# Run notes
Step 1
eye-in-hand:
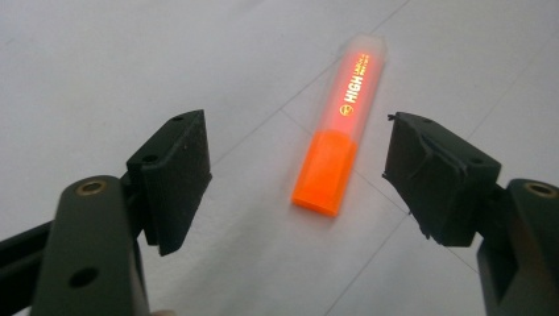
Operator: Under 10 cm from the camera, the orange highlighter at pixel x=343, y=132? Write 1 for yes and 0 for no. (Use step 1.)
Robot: 0
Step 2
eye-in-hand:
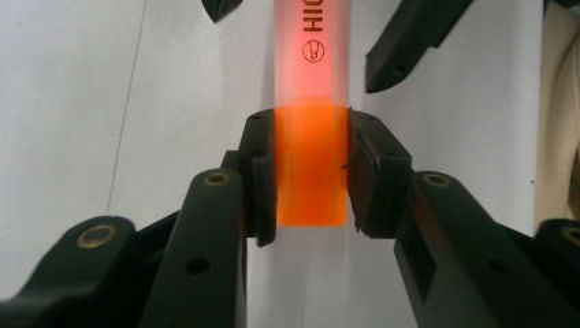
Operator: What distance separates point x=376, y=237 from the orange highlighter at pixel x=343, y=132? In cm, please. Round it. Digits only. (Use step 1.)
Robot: 6
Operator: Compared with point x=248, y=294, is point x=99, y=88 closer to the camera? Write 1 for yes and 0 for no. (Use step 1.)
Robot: 0
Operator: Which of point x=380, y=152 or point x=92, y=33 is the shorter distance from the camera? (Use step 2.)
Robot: point x=380, y=152
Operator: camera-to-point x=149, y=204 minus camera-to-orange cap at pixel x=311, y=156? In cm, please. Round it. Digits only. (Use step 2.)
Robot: 5
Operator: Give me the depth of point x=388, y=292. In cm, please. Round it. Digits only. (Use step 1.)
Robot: 13
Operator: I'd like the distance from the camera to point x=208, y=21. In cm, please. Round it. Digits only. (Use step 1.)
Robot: 21
